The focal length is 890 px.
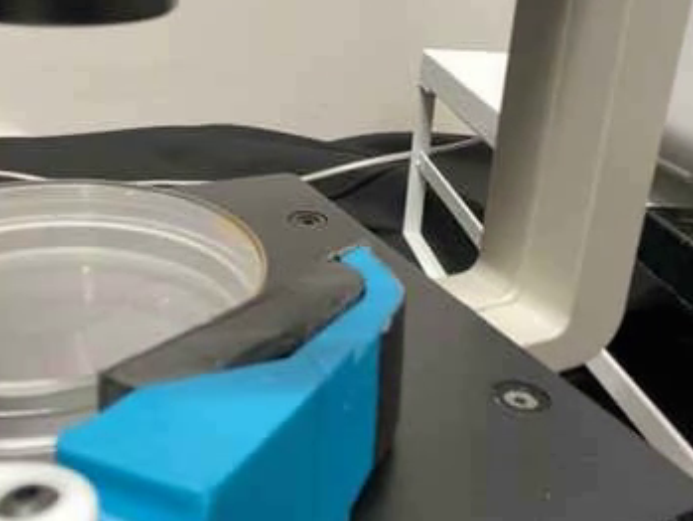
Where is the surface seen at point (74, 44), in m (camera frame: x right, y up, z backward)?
(-0.209, 0.165, -0.671)

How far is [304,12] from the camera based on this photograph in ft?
2.323

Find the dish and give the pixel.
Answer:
(28, 301)

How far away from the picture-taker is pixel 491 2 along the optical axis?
73.9 cm

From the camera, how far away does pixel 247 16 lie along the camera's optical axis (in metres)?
0.698

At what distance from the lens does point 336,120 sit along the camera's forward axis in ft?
2.489

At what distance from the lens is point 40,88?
678 mm

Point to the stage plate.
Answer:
(527,512)

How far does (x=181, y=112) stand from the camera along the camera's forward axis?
0.722m

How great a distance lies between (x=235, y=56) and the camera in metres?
0.711

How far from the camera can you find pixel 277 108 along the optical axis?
742 millimetres
